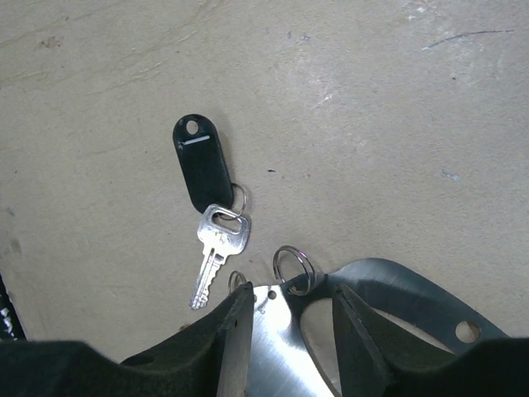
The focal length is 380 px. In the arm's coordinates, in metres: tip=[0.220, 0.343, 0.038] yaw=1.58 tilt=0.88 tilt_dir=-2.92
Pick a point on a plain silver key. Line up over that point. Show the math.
Plain silver key: pixel (217, 247)
Where the gripper would land: (307, 277)
Gap right in the picture ≈ -0.044 m
Gap up in the picture ≈ 0.013 m
Picture right, in the arm's axes = (cos(yaw), sin(yaw)) = (cos(1.58), sin(1.58)) = (-0.009, 1.000)
Picture up, in the arm's axes = (-sin(yaw), cos(yaw)) = (-1.000, -0.009)
Move = gap right * picture right + gap up * picture up = -0.044 * (-0.009, 1.000) + 0.013 * (-1.000, -0.009) = (-0.013, -0.044) m
Goal = tip + move = (0.220, 0.343) + (-0.013, -0.044) = (0.207, 0.299) m
Distance to move = sqrt((-0.013)^2 + (-0.044)^2) = 0.046 m
Lined up already (within 0.02 m)? 0.046 >= 0.02, so no
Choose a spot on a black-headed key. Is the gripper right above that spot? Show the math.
Black-headed key: pixel (201, 163)
Where the gripper would land: (307, 277)
Gap right in the picture ≈ -0.049 m
Gap up in the picture ≈ 0.052 m
Picture right, in the arm's axes = (cos(yaw), sin(yaw)) = (cos(1.58), sin(1.58)) = (-0.009, 1.000)
Picture up, in the arm's axes = (-sin(yaw), cos(yaw)) = (-1.000, -0.009)
Move = gap right * picture right + gap up * picture up = -0.049 * (-0.009, 1.000) + 0.052 * (-1.000, -0.009) = (-0.052, -0.049) m
Goal = tip + move = (0.220, 0.343) + (-0.052, -0.049) = (0.168, 0.294) m
Distance to move = sqrt((-0.052)^2 + (-0.049)^2) = 0.071 m
Lined up (within 0.02 m)? 0.071 >= 0.02, so no
